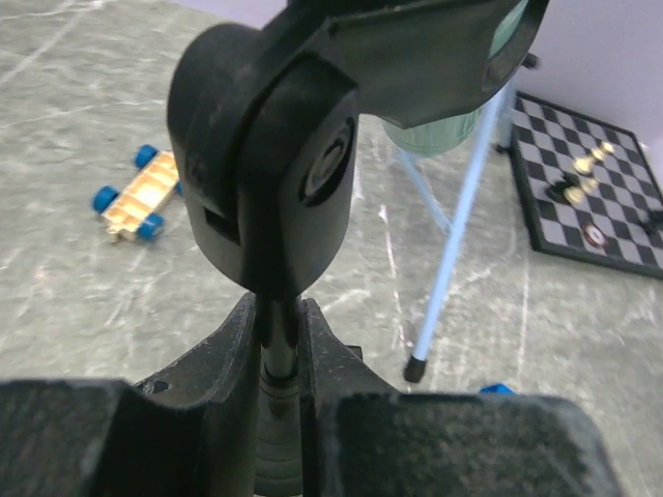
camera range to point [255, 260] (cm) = 9.2
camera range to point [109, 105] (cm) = 47.1
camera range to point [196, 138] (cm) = 7.5
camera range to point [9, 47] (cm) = 45.7
